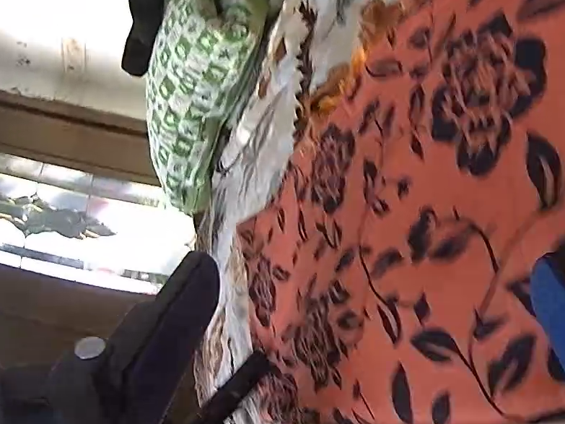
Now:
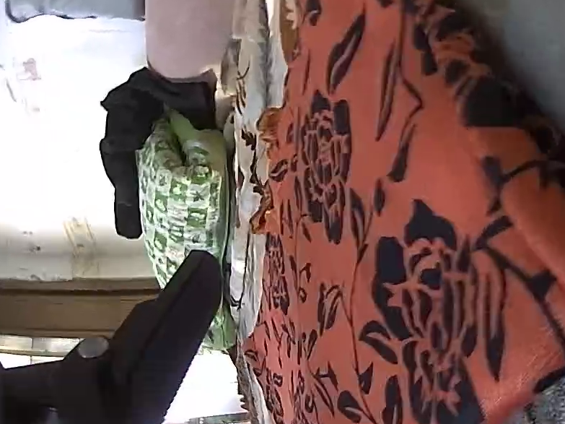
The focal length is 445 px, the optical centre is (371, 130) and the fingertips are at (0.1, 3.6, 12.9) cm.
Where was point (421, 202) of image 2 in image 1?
out of view
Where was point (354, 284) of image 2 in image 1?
[522, 232]
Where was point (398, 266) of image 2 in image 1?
out of view
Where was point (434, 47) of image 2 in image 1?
out of view
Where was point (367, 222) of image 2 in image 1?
out of view
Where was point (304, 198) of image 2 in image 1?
[426, 110]
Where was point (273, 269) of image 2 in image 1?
[326, 163]
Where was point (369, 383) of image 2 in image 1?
[489, 331]
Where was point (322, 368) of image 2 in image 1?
[406, 296]
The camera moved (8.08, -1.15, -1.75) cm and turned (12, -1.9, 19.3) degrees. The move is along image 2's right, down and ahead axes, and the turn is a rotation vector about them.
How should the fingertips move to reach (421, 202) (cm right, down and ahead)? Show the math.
Same point in image 1: out of view, so can't triangulate
Estimated depth ≈ 11.8 cm
Right of the camera = (x - centre x) · depth / focal length = (421 - 371) · 11.8 / 445 = 1.3 cm
Down from the camera = (y - centre y) · depth / focal length = (202 - 130) · 11.8 / 445 = 1.9 cm
From the fingertips = (right, down, depth) - fingertips = (1.3, 1.9, 11.8) - (0.1, 3.6, 12.9) = (1.2, -1.7, -1.1) cm
Between the fingers? no
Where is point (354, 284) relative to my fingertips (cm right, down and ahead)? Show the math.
Same point in image 1: (522, 232)
Lens distortion: small
Corrected for the turn = (522, 232) rotated by (-12, 1.9, -19.3) degrees = (592, 272)
Disparity in x = 592 - 354 = 238 px
Pixels from centre = 592 - 371 = 221 px
Depth = (focal length · move right - pixels from centre · move ahead) / disparity = (445 · 8.08 - 221 · (-1.75)) / 238 = (3595.6 - (-386.75)) / 238 = 3982.35 / 238 = 16.7 cm
Right of the camera ≈ -0.7 cm
Down from the camera ≈ 6.0 cm
From the fingertips = (right, down, depth) - fingertips = (-0.7, 6.0, 16.7) - (0.1, 3.6, 12.9) = (-0.8, 2.4, 3.8) cm
Between the fingers? no
